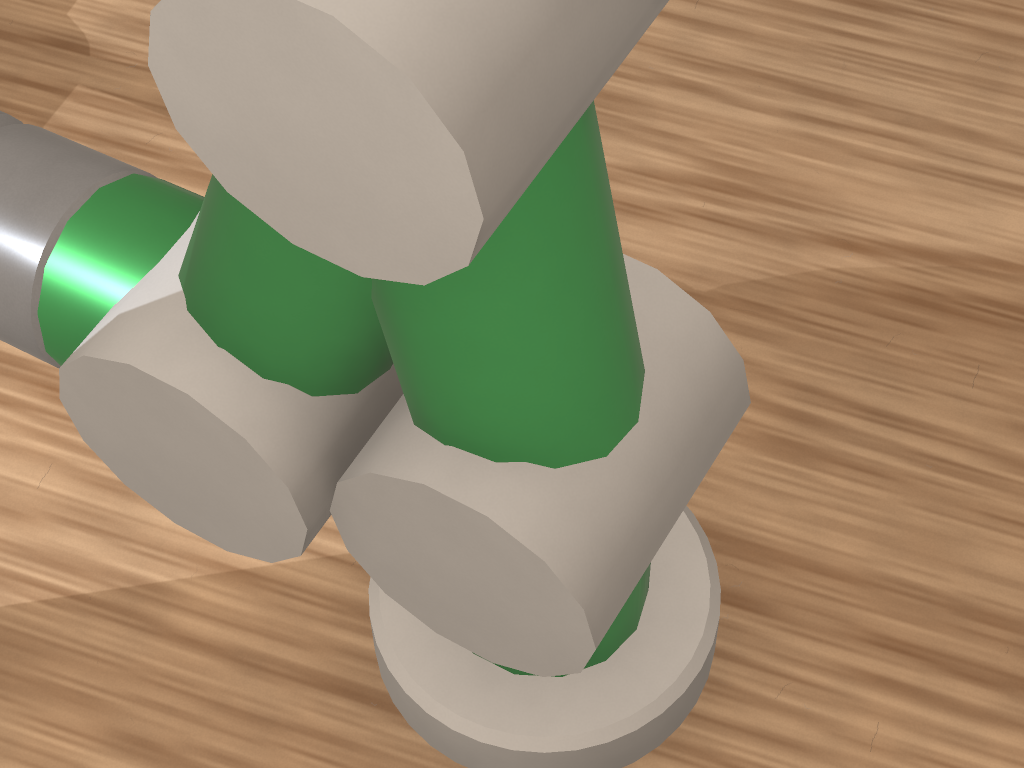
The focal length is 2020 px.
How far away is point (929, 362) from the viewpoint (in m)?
0.816

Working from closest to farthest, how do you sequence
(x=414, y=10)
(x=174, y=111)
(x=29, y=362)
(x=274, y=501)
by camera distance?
(x=414, y=10)
(x=174, y=111)
(x=274, y=501)
(x=29, y=362)

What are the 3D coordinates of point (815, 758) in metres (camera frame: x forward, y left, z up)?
(0.719, -0.108, -0.133)

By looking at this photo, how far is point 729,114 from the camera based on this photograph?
89.3cm

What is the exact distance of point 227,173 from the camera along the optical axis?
0.517m

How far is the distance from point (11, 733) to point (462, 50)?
38.0cm

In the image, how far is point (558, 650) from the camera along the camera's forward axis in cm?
62.7

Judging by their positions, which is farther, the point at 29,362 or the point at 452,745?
the point at 29,362

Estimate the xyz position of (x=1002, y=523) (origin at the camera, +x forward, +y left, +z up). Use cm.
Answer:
(77.3, -18.8, -5.3)

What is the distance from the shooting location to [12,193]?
676 millimetres

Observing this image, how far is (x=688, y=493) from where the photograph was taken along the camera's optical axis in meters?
0.639

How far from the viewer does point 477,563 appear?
24.06 inches

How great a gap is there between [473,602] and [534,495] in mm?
58

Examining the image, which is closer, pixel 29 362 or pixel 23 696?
pixel 23 696

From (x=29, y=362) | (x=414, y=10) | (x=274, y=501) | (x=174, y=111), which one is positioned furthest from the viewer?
(x=29, y=362)

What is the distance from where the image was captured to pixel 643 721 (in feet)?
2.276

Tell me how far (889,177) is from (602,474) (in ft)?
1.059

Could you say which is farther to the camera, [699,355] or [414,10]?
[699,355]

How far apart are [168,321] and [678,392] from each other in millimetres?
158

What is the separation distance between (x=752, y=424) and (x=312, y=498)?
0.775 ft

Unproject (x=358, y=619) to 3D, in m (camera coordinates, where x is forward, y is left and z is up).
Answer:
(0.754, 0.057, -0.088)

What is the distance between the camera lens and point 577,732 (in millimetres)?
688

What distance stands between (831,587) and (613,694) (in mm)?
110
